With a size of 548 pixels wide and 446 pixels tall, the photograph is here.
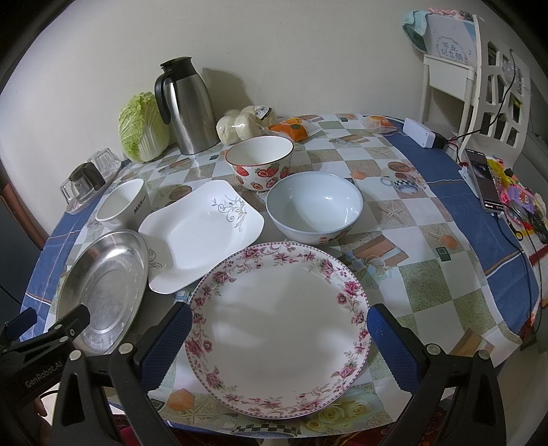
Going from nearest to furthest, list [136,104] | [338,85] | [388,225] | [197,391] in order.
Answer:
[197,391] → [388,225] → [136,104] → [338,85]

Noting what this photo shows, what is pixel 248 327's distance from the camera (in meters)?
0.203

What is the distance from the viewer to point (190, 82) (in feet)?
1.241

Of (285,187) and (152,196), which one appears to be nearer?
(285,187)

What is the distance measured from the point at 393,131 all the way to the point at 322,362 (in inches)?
23.74

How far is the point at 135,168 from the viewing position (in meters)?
0.525

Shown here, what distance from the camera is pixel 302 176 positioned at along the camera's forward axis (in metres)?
0.281

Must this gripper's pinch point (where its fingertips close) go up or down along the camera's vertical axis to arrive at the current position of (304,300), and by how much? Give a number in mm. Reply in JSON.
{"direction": "down", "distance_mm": 25}

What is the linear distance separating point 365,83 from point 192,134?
552 mm

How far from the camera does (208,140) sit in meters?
0.502

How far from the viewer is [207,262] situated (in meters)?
0.261

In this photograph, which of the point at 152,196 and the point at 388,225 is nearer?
the point at 388,225

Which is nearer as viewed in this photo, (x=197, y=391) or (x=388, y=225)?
(x=197, y=391)

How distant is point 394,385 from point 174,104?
2.172 ft

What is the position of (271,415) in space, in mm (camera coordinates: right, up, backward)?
(-5, -139, -127)

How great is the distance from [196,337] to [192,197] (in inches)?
9.13

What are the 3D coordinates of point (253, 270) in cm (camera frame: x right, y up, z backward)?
(-2.8, -3.3, -24.2)

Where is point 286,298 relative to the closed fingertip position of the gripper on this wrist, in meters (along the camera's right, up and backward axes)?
(0.009, -0.024, -0.090)

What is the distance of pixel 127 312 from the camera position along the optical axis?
0.228 m

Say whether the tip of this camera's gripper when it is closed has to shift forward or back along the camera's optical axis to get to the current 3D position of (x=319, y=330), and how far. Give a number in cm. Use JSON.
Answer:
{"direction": "forward", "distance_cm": 6.4}

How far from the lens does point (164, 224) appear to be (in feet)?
1.005

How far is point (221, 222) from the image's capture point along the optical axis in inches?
12.05

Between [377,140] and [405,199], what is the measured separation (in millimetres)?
237

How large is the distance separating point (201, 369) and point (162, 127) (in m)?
0.618

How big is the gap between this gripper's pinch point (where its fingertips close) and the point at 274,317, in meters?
0.089

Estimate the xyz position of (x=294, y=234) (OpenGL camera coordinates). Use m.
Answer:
(0.017, 0.008, -0.222)

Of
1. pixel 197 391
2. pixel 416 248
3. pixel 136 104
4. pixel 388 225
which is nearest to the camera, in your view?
pixel 197 391
